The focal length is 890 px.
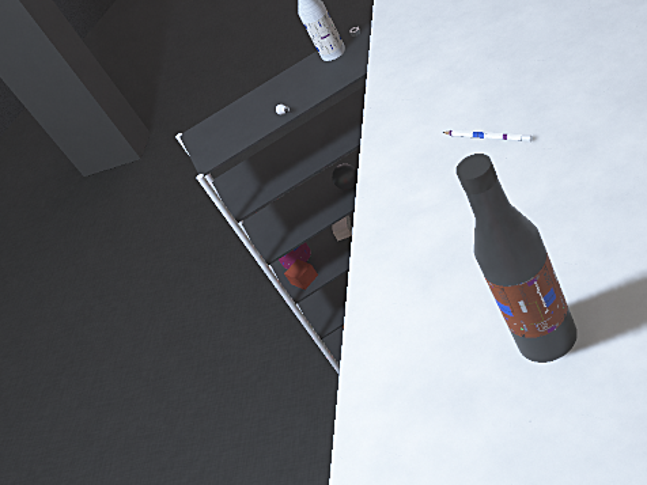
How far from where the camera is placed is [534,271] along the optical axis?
751 mm

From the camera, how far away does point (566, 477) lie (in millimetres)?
738

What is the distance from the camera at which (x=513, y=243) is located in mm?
733

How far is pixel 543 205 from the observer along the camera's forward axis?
3.194 feet

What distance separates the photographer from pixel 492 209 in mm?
717

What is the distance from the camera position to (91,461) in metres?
2.303

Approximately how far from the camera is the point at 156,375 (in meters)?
2.421

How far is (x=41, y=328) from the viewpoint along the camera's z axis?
280.4 centimetres

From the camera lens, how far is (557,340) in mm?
809
